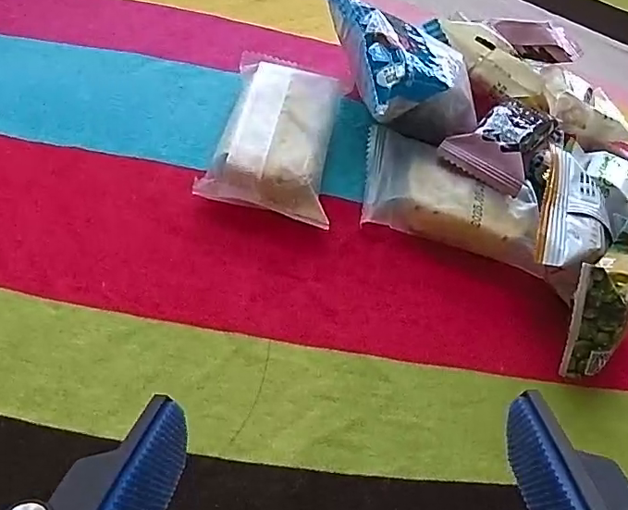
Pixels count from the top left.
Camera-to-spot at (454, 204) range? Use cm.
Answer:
Maybe 22.9 cm.
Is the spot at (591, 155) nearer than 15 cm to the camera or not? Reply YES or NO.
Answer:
NO
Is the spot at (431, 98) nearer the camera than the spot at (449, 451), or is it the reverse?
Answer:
It's the spot at (449, 451).
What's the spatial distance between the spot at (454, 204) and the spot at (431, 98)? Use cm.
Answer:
My estimate is 4.8 cm.
